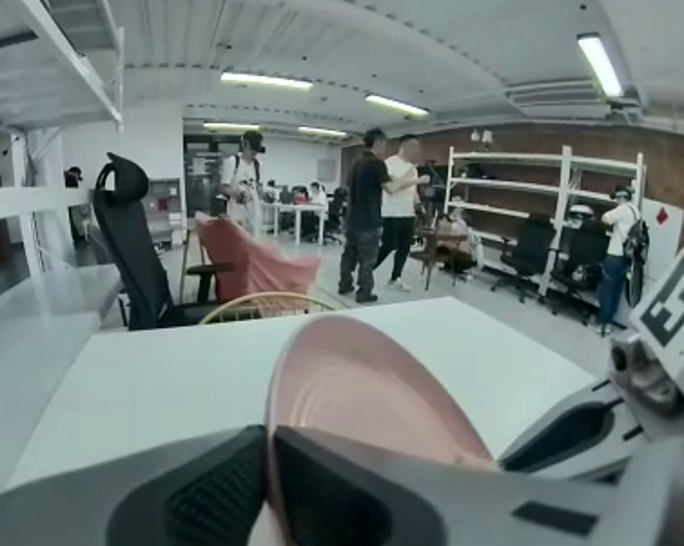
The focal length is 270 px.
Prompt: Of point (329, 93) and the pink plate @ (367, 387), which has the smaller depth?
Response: That would be the pink plate @ (367, 387).

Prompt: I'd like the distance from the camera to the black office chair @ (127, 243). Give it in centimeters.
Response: It's 68.1cm away.

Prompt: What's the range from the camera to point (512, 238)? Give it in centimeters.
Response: 411.3cm or so.

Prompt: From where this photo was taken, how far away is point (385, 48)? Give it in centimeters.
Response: Somewhere near 295.3cm.

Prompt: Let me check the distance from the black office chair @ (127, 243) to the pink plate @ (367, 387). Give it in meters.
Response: Looks like 0.857m.

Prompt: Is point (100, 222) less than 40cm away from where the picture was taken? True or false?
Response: False

